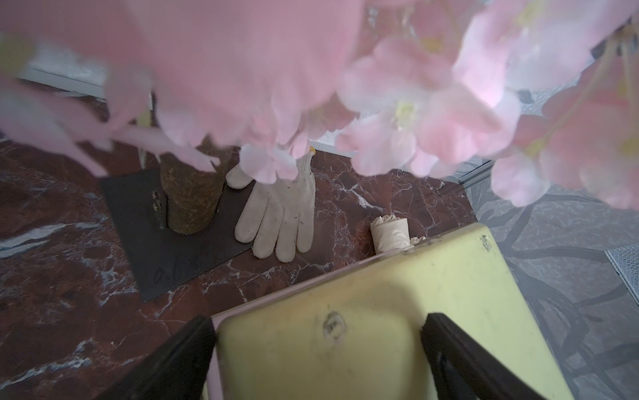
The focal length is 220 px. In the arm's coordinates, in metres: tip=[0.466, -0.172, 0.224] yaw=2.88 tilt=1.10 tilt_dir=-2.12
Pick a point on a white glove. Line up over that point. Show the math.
White glove: pixel (278, 213)
Spot straight below the gripper: (318, 325)
Gap right in the image ≈ 0.041 m, ignoring height (the point only appears left of the landing spot because of the viewpoint)
Gap up in the image ≈ 0.157 m
Image right, in the arm's axes = (cos(yaw), sin(yaw)) = (cos(2.88), sin(2.88)) = (-0.966, 0.259)
Image up, in the arm's axes = (-sin(yaw), cos(yaw)) = (-0.259, -0.966)
Move = gap right * image right + gap up * image up = 0.041 * (-0.966, 0.259) + 0.157 * (-0.259, -0.966) = (-0.080, -0.141) m
Target = tip + move = (0.466, -0.172) + (-0.080, -0.141) = (0.386, -0.313) m
Length of the move = sqrt((-0.080)^2 + (-0.141)^2) = 0.162 m
Lined up already (within 0.02 m)? 0.162 >= 0.02, so no
